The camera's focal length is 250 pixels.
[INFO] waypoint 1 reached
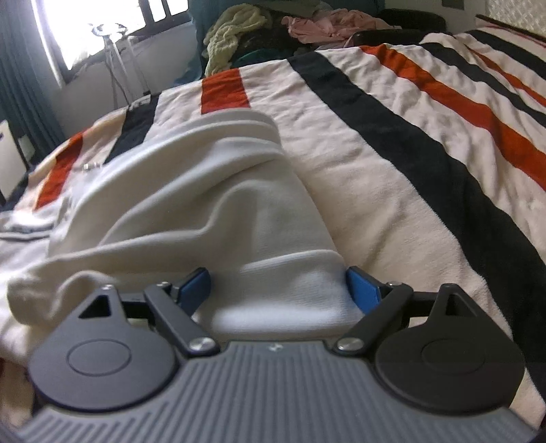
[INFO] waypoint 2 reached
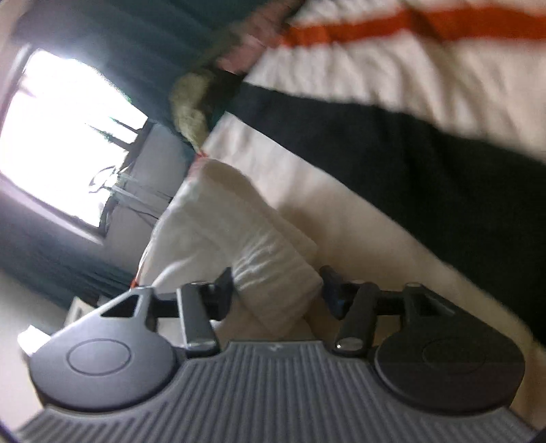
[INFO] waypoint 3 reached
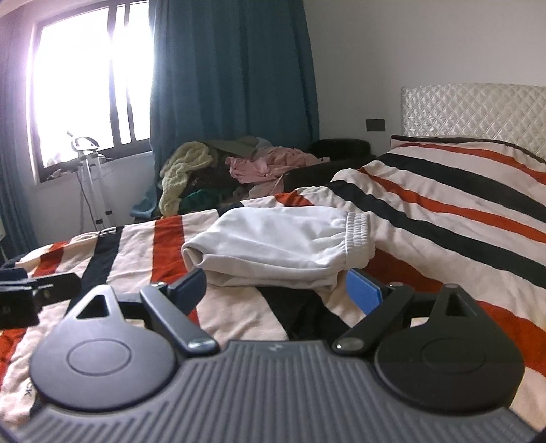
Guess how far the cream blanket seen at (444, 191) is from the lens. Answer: 756 mm
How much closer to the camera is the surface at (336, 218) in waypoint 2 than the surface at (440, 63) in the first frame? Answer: 231 mm
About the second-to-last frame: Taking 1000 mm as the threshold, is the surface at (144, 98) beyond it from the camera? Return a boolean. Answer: true
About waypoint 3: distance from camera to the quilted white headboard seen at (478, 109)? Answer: 841 mm
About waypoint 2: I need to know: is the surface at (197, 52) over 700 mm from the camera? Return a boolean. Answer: true
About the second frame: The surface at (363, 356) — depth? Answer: 54 mm
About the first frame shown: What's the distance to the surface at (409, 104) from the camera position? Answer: 349 mm
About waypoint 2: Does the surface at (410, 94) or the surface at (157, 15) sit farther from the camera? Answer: the surface at (157, 15)
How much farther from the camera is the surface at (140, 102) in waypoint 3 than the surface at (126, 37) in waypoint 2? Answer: 552 mm
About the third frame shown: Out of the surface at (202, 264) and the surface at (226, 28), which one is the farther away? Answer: the surface at (226, 28)
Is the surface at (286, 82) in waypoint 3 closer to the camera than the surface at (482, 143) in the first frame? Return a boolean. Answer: false
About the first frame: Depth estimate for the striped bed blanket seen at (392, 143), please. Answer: 271 mm
